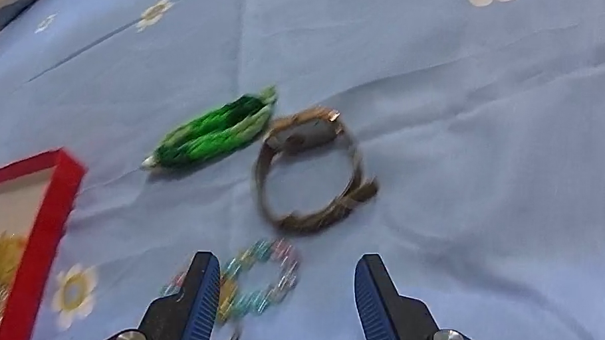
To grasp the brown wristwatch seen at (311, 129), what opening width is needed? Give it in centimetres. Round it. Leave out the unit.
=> 6
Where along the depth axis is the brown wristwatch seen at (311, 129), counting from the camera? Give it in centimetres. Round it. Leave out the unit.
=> 21
